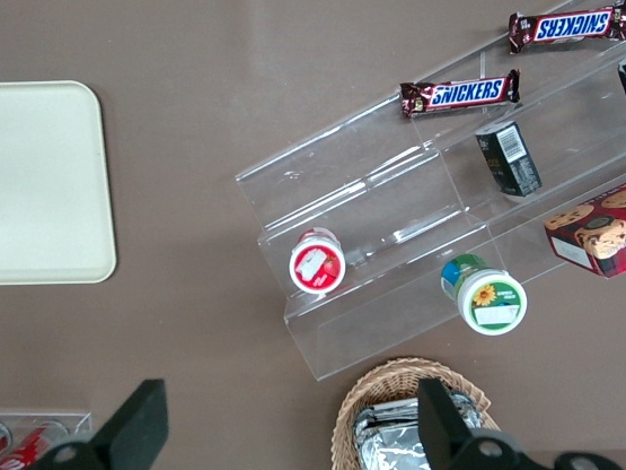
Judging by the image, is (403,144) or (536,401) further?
(536,401)

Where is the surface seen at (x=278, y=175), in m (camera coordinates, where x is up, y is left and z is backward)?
(0.074, 0.044, -0.563)

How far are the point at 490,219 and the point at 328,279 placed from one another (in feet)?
0.74

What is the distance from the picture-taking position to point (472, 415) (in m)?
0.54

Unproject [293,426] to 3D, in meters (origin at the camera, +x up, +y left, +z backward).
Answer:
(-0.269, 0.027, -0.634)

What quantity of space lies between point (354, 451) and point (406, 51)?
1.717 feet

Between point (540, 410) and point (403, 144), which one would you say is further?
point (540, 410)

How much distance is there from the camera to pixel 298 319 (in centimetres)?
55.4

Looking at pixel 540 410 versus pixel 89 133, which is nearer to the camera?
pixel 89 133

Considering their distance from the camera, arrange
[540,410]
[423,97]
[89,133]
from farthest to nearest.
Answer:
[540,410] → [89,133] → [423,97]

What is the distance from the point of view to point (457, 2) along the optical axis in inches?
20.61

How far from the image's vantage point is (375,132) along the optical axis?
1.804ft

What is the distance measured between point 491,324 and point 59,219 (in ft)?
1.75

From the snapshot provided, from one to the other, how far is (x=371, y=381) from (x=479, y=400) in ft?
0.46

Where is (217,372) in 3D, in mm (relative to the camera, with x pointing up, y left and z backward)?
(-189, 132, -623)

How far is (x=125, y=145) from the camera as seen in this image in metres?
0.57

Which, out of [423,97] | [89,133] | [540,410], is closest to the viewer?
[423,97]

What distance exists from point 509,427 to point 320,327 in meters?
0.31

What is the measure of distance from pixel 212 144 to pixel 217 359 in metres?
0.29

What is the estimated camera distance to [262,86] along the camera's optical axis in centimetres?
54.9

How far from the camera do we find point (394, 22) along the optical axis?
530 millimetres

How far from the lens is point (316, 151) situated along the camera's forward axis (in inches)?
21.84

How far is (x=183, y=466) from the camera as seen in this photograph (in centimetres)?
65.2
